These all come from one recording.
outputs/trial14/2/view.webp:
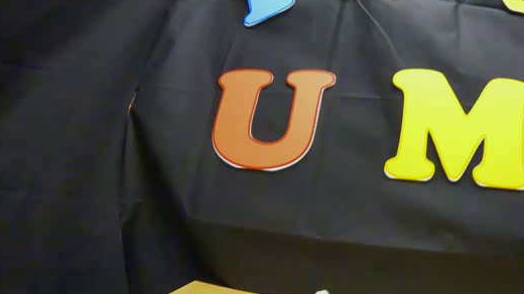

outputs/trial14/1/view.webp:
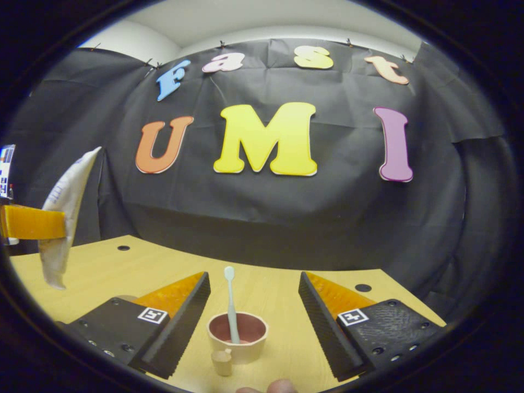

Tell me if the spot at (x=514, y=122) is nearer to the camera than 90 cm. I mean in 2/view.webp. yes
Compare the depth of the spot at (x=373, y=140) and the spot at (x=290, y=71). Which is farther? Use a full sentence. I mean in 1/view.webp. Comparing how far the spot at (x=373, y=140) and the spot at (x=290, y=71) are from the camera, the farther is the spot at (x=290, y=71).
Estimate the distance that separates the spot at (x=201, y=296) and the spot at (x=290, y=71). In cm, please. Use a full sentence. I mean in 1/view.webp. Going straight from the spot at (x=201, y=296) to the spot at (x=290, y=71) covers 105.9 cm.
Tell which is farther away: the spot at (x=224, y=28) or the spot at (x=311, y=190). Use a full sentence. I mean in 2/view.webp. Between the spot at (x=311, y=190) and the spot at (x=224, y=28), the one that lies farther from the camera is the spot at (x=224, y=28).
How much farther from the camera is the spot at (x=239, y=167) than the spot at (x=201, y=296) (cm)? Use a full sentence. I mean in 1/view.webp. The extra depth of the spot at (x=239, y=167) over the spot at (x=201, y=296) is 58.1 cm.
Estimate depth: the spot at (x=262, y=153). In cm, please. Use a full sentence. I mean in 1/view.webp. Seen from the camera, the spot at (x=262, y=153) lies at a depth of 67.1 cm.
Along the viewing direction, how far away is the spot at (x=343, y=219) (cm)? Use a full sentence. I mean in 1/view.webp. The distance between the camera and the spot at (x=343, y=219) comes out to 59.2 cm.
